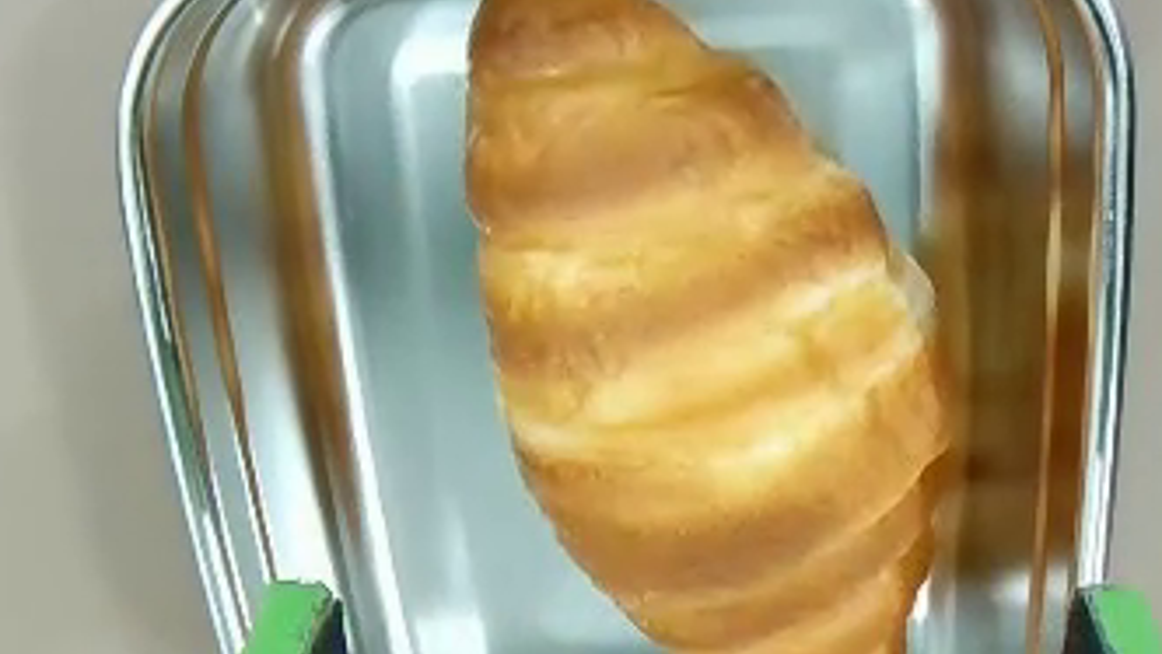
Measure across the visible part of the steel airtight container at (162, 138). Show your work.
Real span ≈ 12.9 cm
Edge pixels: (175, 474), (1113, 444)
Span in the image = √((1113 − 175)² + (474 − 444)²) = 938 px
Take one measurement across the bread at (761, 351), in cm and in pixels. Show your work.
Real span ≈ 6.3 cm
Edge pixels: (500, 395), (935, 322)
Span in the image = √((935 − 500)² + (395 − 322)²) = 441 px
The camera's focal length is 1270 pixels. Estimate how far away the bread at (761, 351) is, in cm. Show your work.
Distance = focal length × real span ÷ span in the image = 1270 × 6.3 ÷ 441 = 18.1 cm
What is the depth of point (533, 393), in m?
0.17
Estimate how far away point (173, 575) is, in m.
0.23
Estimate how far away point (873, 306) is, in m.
0.17
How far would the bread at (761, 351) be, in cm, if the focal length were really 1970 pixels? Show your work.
Distance = focal length × real span ÷ span in the image = 1970 × 6.3 ÷ 441 = 28.1 cm
